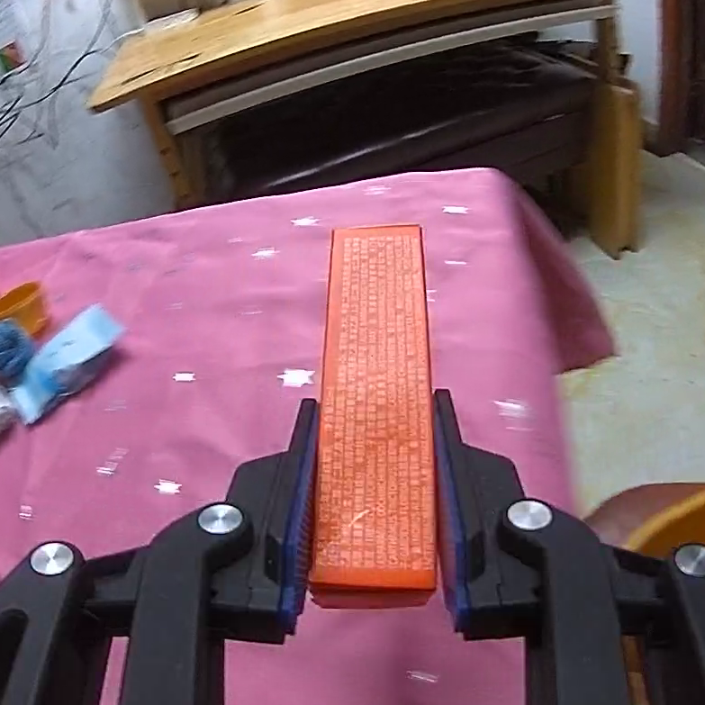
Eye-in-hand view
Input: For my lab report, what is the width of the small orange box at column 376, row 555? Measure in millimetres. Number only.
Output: 22
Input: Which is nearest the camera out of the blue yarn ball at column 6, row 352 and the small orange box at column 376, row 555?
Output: small orange box
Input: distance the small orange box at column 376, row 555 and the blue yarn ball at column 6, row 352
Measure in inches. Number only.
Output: 10.1
